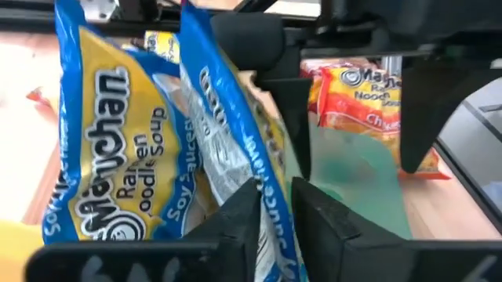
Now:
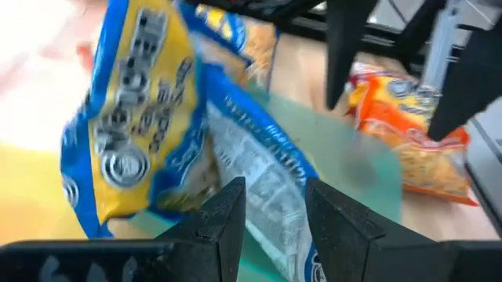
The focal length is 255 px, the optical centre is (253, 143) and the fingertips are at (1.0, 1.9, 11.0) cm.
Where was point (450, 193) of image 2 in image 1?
[422, 171]
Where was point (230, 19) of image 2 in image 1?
[178, 37]
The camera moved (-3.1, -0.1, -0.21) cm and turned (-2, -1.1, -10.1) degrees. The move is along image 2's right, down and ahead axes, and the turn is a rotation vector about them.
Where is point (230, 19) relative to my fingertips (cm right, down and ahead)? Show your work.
Same point in image 1: (178, 37)
Lens distortion: small
Corrected for the turn = (178, 37) rotated by (2, 1.1, 10.1) degrees = (203, 16)
Parallax in x = 203 - 230 = -27 px
Pixels from centre = 203 - 253 = -50 px
Depth = (focal length * move right - pixels from centre * move ahead) / parallax = (255 * (-3.1) - (-50) * (-0.21)) / (-27) = (-790.5 - 10.5) / (-27) = -801 / (-27) = 29.7 cm
Right of the camera = (x - centre x) * depth / focal length = (230 - 253) * 29.7 / 255 = -2.7 cm
Down from the camera = (y - centre y) * depth / focal length = (19 - 143) * 29.7 / 255 = -14.4 cm
Offset = (right, down, depth) - fingertips = (-2.7, -14.4, 29.7) - (1.0, 1.9, 11.0) = (-3.7, -16.3, 18.7) cm
Between the fingers? no
